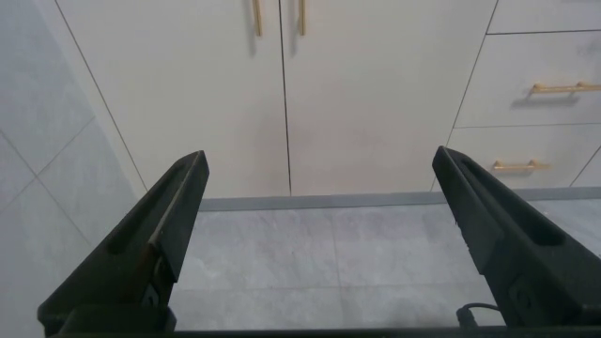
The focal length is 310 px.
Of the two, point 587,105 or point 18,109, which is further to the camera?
point 587,105

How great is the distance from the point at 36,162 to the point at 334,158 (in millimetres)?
630

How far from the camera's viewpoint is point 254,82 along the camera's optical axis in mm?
667

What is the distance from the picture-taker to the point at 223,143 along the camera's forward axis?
2.527 feet

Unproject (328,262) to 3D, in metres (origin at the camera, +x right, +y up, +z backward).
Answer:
(0.081, -0.255, -0.866)

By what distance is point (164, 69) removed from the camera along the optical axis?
0.639 metres

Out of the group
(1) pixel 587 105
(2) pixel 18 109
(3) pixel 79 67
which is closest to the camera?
(2) pixel 18 109

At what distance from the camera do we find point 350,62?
0.647 meters

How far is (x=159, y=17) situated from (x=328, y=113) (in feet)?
1.301

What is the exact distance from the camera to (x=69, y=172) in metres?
0.619

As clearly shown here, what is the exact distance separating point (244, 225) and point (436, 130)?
0.615 meters

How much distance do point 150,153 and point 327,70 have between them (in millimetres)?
485

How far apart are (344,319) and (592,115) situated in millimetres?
822

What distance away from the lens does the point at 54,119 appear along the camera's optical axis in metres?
0.587

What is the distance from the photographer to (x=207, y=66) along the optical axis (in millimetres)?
639

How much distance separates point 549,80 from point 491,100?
13.1 centimetres

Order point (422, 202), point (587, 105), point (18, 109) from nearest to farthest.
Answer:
point (18, 109) → point (587, 105) → point (422, 202)

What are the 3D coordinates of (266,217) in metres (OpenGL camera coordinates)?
(-0.106, -0.144, -0.984)

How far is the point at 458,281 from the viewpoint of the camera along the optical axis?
2.671ft

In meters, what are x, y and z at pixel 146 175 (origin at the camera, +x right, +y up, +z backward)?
(-0.414, -0.008, -0.823)

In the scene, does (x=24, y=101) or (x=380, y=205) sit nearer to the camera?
(x=24, y=101)

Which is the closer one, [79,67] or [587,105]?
[79,67]

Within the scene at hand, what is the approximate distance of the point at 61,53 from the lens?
1.979 ft
